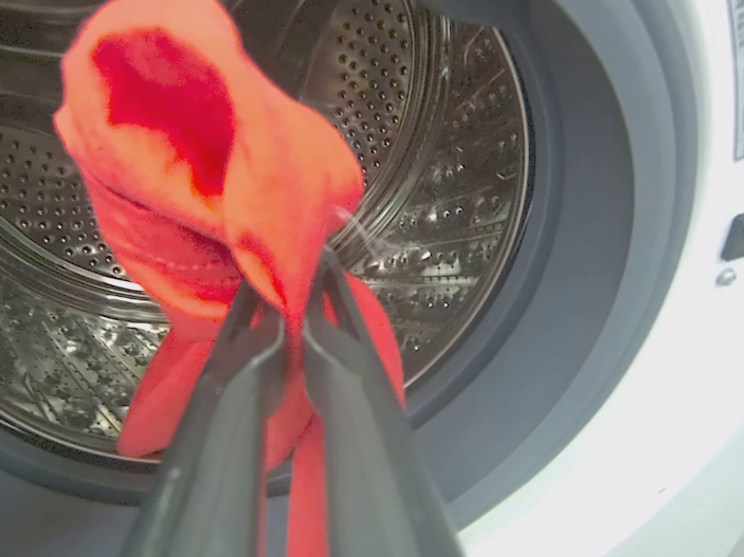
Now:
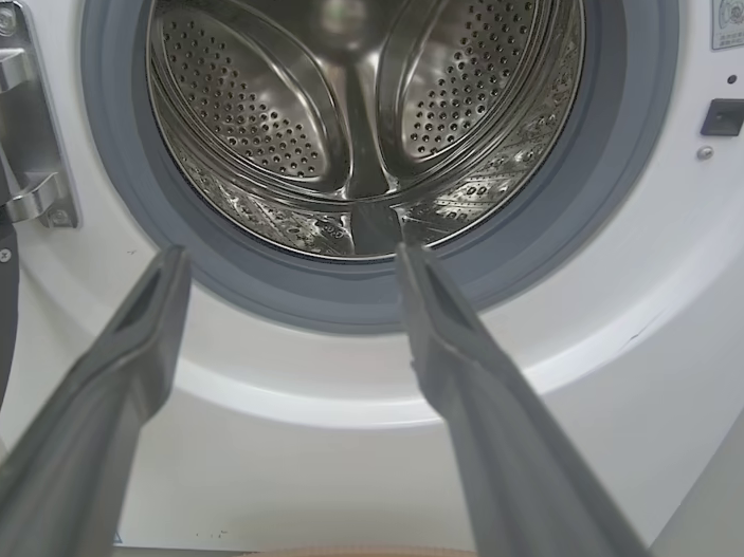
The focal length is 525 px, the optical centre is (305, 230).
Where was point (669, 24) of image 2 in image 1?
[686, 143]
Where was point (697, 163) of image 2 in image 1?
[719, 289]
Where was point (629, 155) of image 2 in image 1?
[640, 305]
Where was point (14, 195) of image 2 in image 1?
out of view
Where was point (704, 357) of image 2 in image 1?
[733, 479]
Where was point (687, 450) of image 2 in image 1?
[712, 553]
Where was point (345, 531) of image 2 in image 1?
out of view
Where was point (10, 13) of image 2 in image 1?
out of view
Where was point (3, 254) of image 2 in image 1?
out of view
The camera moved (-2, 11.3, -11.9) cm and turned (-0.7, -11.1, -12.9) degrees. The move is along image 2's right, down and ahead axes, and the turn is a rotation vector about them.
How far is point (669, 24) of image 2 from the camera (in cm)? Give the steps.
Same point in image 1: (686, 143)
Lens distortion: too large to triangulate
Depth by eye ≈ 27.6 cm
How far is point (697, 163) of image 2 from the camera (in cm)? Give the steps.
Same point in image 1: (719, 289)
Lens distortion: too large to triangulate
Depth by eye ≈ 31.7 cm
